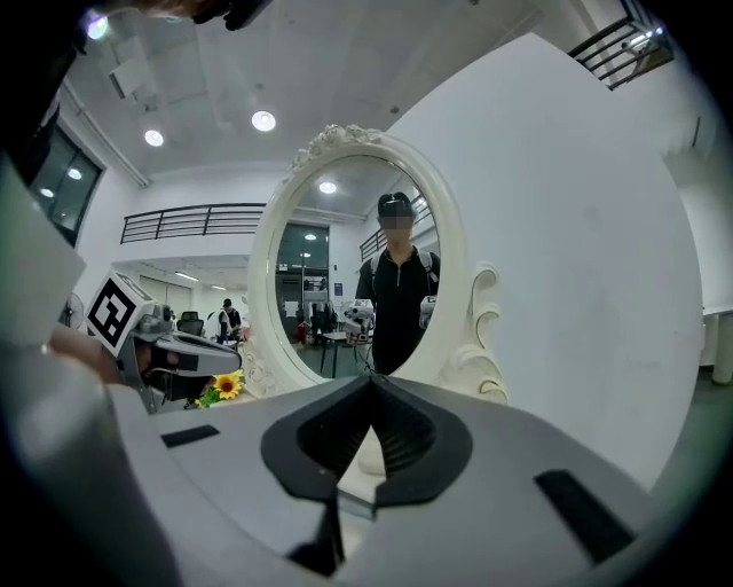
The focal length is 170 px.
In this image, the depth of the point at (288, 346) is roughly 42.4 centimeters.
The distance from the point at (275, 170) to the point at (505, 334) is 502.9 centimeters.
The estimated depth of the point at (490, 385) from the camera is 21.6 centimeters.
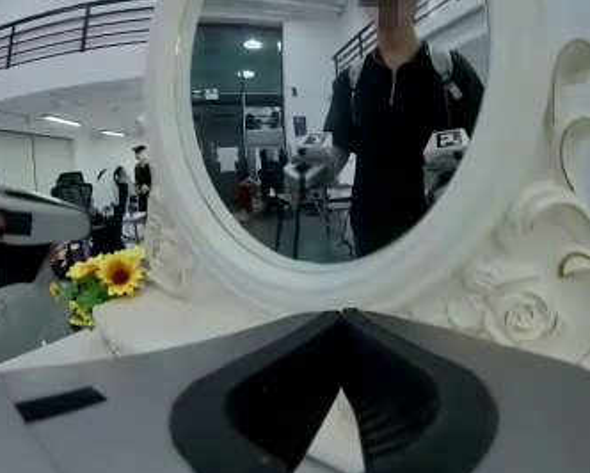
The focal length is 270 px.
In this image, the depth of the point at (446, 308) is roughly 23.2 centimeters.
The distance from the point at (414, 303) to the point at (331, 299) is 8.7 centimeters.
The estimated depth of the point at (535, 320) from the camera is 17.0 centimeters.
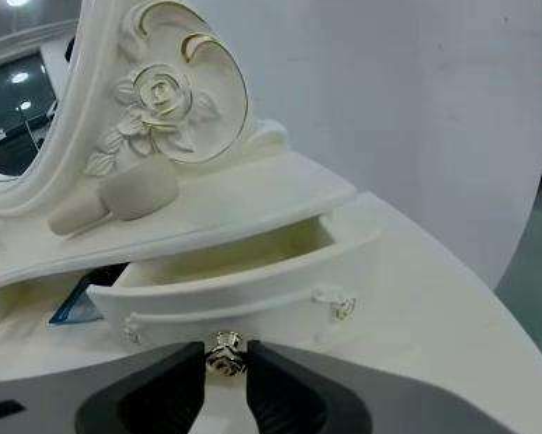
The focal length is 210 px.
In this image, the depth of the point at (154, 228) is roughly 13.8 centimeters.
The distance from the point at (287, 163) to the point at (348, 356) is 17.7 centimeters.
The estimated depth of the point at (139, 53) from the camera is 16.5 centimeters.
